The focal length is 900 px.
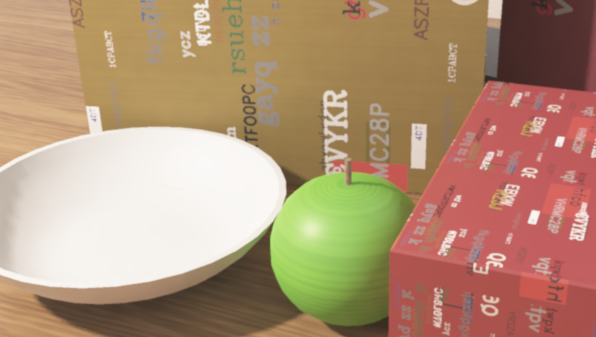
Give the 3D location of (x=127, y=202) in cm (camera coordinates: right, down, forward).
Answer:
(-8.2, 1.6, 43.1)

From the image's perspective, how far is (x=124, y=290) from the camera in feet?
1.076

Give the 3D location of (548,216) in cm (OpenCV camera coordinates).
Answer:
(7.5, 1.4, 26.8)

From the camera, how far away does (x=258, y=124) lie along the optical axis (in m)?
0.438

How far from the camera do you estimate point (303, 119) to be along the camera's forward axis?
43.1 cm

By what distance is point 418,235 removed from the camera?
0.855ft

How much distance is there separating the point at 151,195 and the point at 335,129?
0.094m

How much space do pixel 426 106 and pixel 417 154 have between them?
0.083ft

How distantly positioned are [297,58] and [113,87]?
0.096 meters

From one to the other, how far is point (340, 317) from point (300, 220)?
0.126 ft

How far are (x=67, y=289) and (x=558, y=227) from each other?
17.5cm

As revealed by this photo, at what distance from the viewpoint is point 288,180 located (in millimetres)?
449

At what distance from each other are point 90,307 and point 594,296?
208mm

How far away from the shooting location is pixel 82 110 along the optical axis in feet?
1.784

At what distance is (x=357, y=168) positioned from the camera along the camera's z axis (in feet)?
1.435

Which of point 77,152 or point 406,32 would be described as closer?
point 406,32

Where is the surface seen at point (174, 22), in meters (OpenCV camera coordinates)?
(-0.058, -0.069, 0.422)

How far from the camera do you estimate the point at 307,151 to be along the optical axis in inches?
17.28

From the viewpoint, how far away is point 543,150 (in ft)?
1.005
